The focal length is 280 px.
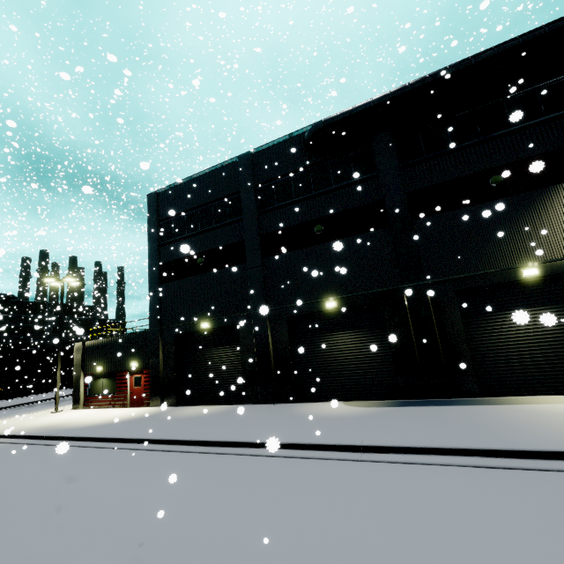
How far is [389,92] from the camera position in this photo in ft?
43.8

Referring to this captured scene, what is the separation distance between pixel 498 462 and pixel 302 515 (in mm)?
4608

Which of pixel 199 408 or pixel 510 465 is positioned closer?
pixel 510 465

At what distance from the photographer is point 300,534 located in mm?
4875

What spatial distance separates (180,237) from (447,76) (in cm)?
1747

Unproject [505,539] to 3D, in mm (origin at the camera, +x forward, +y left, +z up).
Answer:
(4223, -3345, -3860)

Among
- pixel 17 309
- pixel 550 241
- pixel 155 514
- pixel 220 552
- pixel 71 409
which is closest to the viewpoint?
pixel 220 552

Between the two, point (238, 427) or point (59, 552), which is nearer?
point (59, 552)

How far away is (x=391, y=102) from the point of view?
13.4 m

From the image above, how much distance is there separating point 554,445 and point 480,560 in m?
4.21

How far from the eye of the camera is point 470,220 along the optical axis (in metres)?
12.4

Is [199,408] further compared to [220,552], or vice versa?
[199,408]

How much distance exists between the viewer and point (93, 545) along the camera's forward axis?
17.1 feet

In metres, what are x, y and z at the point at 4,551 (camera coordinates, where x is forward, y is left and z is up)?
(5.40, 5.31, -5.15)

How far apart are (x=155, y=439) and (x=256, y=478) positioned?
5632mm

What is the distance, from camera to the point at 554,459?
6.18 m

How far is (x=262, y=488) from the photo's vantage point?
6594 millimetres

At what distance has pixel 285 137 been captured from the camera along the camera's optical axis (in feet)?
55.2

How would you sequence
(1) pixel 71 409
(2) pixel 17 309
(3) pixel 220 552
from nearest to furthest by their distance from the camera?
(3) pixel 220 552 < (1) pixel 71 409 < (2) pixel 17 309

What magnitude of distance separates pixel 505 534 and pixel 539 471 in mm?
2558

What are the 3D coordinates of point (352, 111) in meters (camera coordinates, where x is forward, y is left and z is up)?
(13.96, -3.51, 8.44)

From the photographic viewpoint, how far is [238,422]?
1171cm

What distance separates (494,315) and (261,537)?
11893 millimetres
